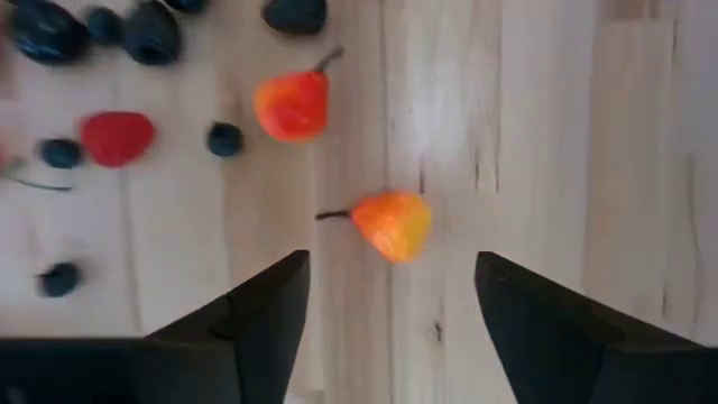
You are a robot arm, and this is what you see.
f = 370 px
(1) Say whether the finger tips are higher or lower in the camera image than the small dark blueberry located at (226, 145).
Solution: In the camera image, the finger tips appear lower than the small dark blueberry located at (226, 145).
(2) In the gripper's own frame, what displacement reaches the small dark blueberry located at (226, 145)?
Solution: The gripper should go 0.068 m to the left, 0.024 m up and 0.060 m forward.
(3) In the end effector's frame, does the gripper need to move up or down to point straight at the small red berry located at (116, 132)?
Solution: In the gripper's own frame, pointing straight at the small red berry located at (116, 132) requires the gripper to move up.
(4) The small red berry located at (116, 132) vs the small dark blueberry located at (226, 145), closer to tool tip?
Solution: Should be the small dark blueberry.
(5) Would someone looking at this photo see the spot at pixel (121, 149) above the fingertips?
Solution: Yes.
